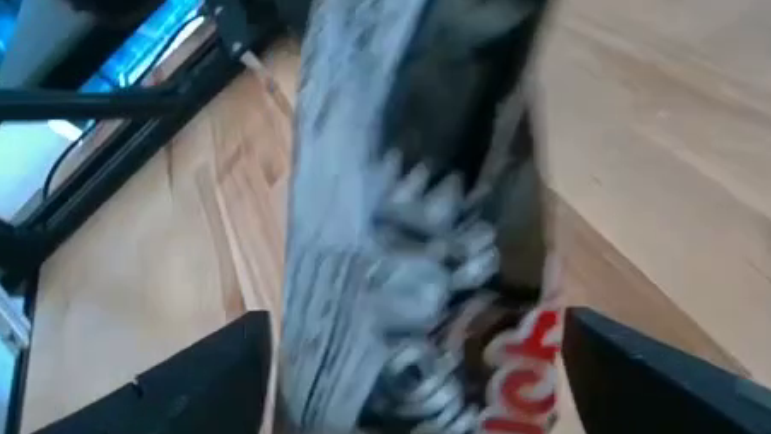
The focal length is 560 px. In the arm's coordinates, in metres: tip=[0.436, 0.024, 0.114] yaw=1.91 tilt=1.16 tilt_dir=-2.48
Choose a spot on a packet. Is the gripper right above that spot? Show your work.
Packet: pixel (382, 253)
Spot straight below the gripper: (418, 331)
Error right in the image ≈ 0.015 m, ignoring height (the point only appears left of the landing spot because of the viewpoint)
Error up in the image ≈ -0.009 m, ignoring height (the point only appears above the landing spot because of the viewpoint)
Image right, in the arm's axes = (cos(yaw), sin(yaw)) = (cos(1.91), sin(1.91)) = (-0.333, 0.943)
Image up, in the arm's axes = (-sin(yaw), cos(yaw)) = (-0.943, -0.333)
Move = error right × image right + error up × image up = 0.015 × (-0.333, 0.943) + (-0.009) × (-0.943, -0.333) = (0.003, 0.017) m
Target = tip + move = (0.436, 0.024) + (0.003, 0.017) = (0.439, 0.041) m
Distance to move = √(0.003² + 0.017²) = 0.017 m
Lined up (within 0.02 m)? 0.017 < 0.02, so yes
